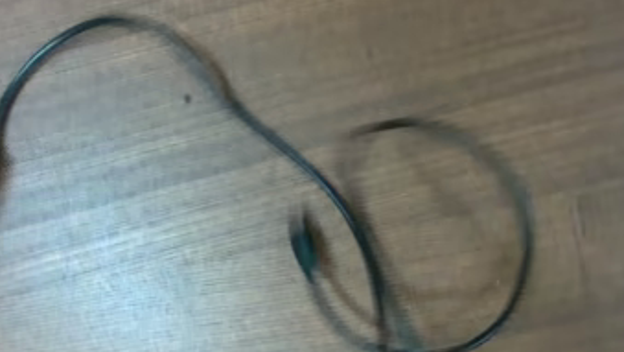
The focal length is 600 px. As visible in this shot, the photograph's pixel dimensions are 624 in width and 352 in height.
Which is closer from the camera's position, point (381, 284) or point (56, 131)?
point (381, 284)

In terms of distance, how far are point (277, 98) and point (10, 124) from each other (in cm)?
11.8

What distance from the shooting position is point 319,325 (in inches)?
9.68

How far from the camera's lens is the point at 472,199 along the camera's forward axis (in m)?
0.245

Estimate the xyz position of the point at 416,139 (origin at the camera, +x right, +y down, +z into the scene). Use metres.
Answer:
(0.044, -0.015, 0.251)

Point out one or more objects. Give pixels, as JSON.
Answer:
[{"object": "ring", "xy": [470, 238]}]

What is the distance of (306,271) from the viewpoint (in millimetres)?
249

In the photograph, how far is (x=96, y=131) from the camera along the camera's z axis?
266 mm

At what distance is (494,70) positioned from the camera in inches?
9.86

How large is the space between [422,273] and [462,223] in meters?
0.027

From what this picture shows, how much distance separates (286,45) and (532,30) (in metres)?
0.104

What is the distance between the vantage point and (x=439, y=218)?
246 mm

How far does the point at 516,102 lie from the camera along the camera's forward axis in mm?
248

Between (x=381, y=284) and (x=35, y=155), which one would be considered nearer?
(x=381, y=284)

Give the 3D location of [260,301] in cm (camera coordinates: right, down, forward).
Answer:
(-2.1, 5.3, 25.0)

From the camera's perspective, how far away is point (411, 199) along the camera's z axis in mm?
248

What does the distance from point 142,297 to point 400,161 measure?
0.405ft
